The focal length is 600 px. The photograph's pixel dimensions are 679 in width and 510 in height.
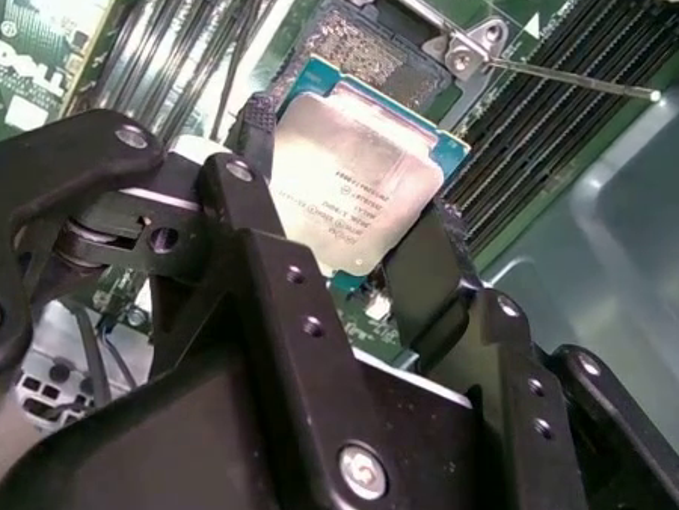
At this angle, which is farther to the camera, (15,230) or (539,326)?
(539,326)

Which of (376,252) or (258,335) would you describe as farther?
(376,252)

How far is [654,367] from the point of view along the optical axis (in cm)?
17.1

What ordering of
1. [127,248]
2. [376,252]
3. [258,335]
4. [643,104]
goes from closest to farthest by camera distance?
[258,335] → [127,248] → [376,252] → [643,104]

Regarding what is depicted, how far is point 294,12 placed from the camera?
19.1cm

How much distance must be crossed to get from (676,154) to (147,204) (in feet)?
0.58

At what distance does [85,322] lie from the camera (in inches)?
9.54

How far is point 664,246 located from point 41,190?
177 mm

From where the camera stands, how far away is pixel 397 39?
0.643 feet

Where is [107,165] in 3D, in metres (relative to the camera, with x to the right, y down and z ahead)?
(-0.037, -0.014, 0.092)

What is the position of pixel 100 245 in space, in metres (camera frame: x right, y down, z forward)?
(-0.040, -0.002, 0.097)

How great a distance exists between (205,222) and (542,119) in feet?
0.50

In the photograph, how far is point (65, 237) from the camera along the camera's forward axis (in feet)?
0.31

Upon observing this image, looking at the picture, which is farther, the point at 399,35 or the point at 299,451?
the point at 399,35

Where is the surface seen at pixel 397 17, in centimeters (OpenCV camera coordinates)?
(1.9, -7.8, 19.3)

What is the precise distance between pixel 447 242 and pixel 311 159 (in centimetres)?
3.7

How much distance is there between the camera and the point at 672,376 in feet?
0.54

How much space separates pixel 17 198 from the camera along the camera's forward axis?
76 mm

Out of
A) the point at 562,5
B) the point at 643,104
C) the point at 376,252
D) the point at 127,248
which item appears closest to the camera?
the point at 127,248

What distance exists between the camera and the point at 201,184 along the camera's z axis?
0.11 meters

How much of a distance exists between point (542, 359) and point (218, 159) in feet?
0.24

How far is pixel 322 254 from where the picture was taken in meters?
0.16

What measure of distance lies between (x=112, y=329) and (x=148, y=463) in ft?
0.70
